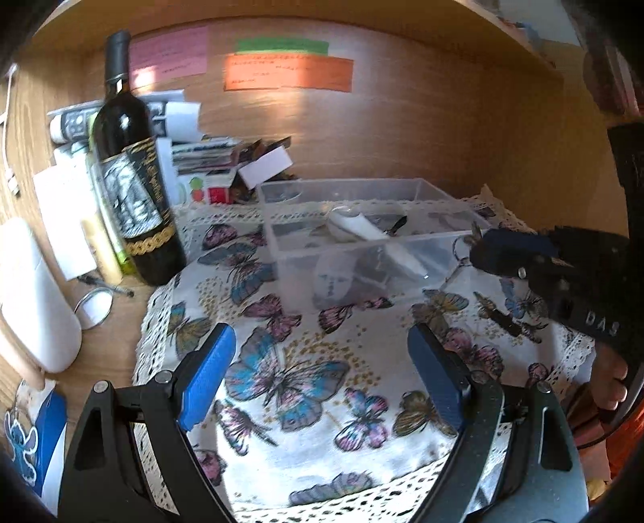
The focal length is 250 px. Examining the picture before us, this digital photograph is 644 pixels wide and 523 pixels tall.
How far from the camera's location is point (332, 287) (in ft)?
0.703

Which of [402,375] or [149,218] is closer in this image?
[402,375]

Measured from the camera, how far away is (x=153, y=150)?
0.596 feet

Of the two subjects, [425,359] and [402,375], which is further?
[402,375]

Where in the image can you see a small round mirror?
(94, 307)

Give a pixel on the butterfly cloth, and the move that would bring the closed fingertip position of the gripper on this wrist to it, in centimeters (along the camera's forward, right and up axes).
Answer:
(302, 362), offset (5.3, -1.6, -4.6)

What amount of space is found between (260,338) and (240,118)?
32.4 cm

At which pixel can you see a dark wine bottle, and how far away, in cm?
(133, 172), 16.7 cm

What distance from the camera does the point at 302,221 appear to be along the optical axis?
1.152 ft

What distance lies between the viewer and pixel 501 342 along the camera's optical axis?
0.198 metres

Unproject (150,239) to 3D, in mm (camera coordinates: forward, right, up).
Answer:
(210, -178, 21)

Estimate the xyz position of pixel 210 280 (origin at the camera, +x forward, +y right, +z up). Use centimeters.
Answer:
(24.2, -11.8, -2.2)

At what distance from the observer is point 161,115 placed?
0.194 meters

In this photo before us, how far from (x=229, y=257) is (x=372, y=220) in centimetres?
22.3

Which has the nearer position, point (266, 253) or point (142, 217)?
point (142, 217)

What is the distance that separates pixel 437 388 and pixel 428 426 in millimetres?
103

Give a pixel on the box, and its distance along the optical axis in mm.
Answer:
(362, 250), 195 mm

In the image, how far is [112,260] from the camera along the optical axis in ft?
0.737

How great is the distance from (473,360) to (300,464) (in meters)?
0.172

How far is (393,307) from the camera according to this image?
23.8 centimetres

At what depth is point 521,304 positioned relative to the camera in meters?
0.242

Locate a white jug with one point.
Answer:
(31, 297)
